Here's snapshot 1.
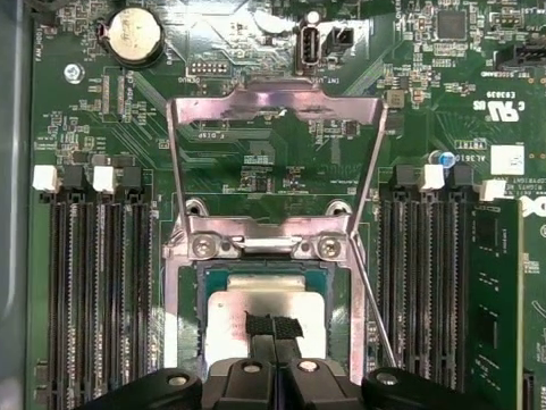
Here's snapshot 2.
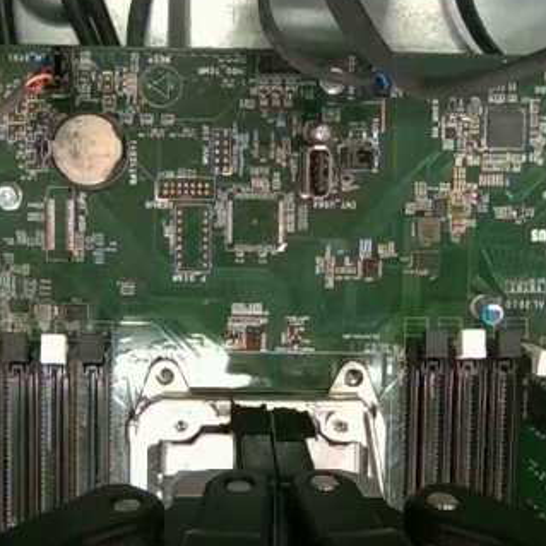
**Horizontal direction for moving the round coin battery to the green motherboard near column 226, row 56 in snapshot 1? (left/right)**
right

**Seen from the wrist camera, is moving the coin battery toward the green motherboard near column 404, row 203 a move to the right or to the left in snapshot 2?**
right

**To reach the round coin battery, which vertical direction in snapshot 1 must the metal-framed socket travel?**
up

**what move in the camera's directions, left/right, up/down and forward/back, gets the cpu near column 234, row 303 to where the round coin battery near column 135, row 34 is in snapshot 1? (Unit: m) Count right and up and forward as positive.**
(-0.037, 0.100, 0.004)

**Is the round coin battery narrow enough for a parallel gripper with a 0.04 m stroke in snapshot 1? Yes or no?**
Yes

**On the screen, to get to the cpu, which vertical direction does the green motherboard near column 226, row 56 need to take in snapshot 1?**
down

